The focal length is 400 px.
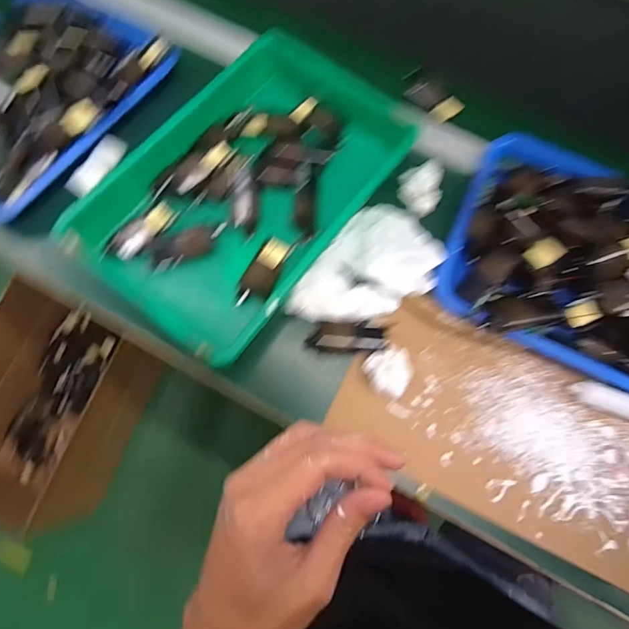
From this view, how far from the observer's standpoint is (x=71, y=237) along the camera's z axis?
41.9 centimetres

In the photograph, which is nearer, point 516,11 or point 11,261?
point 11,261

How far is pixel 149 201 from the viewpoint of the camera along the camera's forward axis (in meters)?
0.486

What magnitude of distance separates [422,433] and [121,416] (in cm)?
90.4

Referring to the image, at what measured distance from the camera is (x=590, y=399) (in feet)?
1.505

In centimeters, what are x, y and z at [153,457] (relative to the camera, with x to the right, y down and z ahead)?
(-47.9, 41.6, 121.6)

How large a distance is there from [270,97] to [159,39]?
0.551ft

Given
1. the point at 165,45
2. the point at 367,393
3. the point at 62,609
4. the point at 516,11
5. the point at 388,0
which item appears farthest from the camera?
the point at 388,0

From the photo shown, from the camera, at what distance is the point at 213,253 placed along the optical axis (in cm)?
47.8

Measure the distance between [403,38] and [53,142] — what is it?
44.02 inches

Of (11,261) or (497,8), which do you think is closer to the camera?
(11,261)

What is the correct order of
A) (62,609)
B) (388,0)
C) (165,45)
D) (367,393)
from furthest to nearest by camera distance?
1. (388,0)
2. (62,609)
3. (165,45)
4. (367,393)

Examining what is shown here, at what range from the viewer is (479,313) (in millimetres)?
460

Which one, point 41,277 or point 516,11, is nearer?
point 41,277

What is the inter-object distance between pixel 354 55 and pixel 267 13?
33.4 cm

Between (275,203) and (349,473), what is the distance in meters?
0.358

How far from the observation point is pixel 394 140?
19.29 inches

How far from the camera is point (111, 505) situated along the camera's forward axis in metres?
1.141

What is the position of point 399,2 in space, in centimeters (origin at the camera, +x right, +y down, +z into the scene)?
(25.2, -93.6, 114.9)

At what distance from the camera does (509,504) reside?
43.0 centimetres

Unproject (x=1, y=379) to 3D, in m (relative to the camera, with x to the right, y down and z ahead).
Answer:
(-0.780, 0.157, 1.005)

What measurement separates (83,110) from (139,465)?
3.322ft

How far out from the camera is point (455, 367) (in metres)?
0.461
